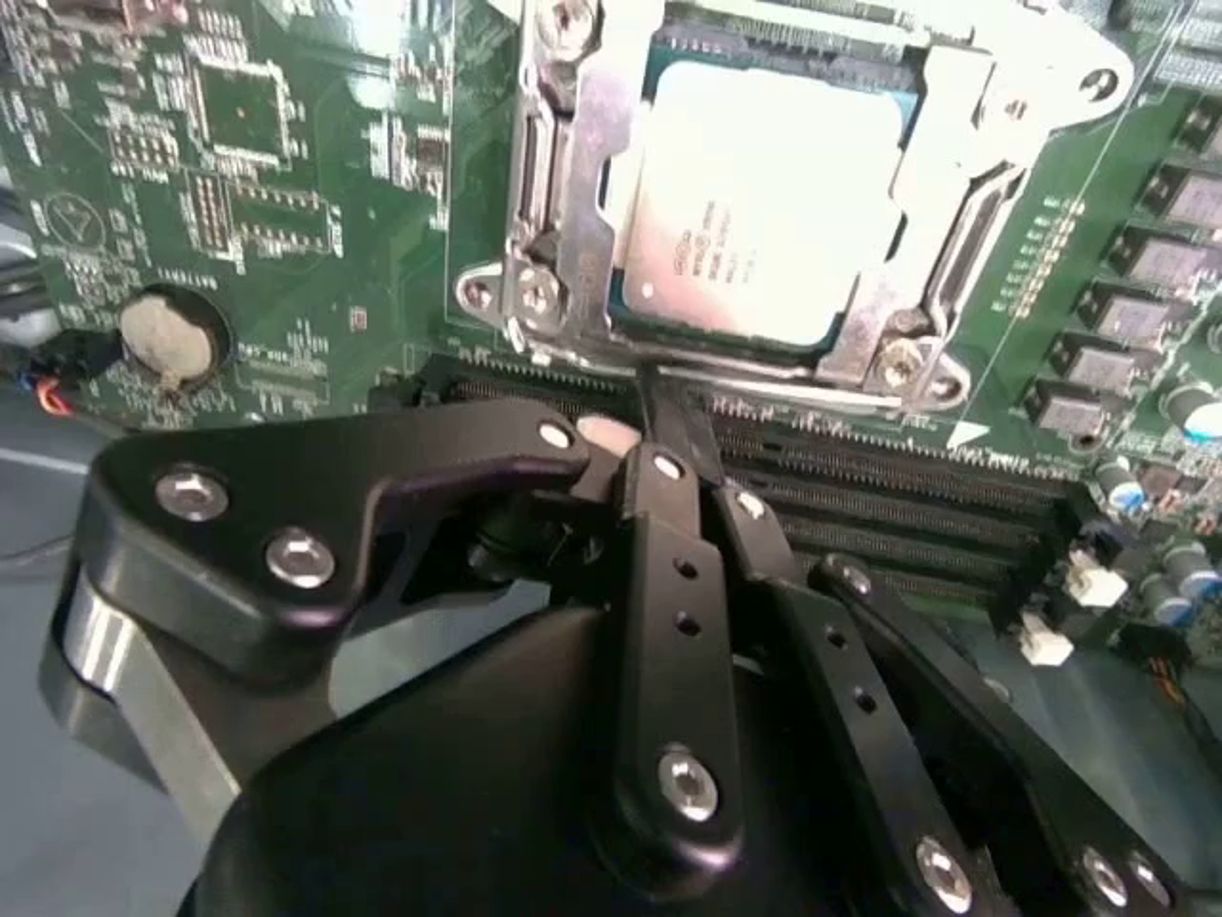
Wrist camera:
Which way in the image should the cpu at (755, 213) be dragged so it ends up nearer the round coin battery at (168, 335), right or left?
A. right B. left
B
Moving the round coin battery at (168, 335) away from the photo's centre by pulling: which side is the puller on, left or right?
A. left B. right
A
